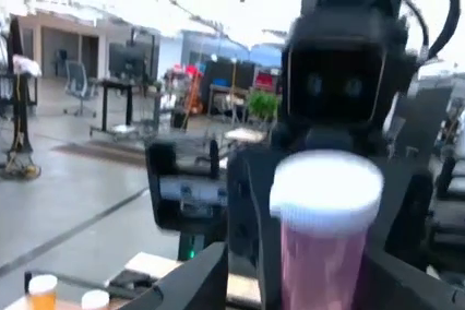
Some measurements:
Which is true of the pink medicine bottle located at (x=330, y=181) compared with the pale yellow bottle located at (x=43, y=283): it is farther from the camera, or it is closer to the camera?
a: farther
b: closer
b
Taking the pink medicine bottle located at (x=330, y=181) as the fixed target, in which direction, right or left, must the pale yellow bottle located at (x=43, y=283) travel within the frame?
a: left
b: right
b
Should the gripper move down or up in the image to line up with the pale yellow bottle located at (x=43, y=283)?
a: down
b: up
a
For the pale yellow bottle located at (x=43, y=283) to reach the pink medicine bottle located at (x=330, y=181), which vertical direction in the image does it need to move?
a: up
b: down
a
